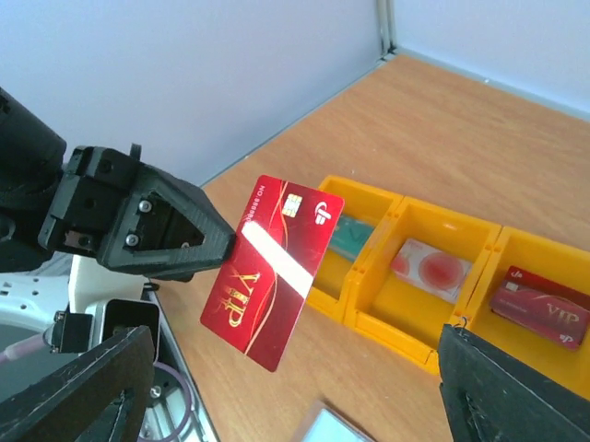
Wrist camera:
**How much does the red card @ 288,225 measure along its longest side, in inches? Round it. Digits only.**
3

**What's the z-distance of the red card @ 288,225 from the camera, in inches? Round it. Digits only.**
7

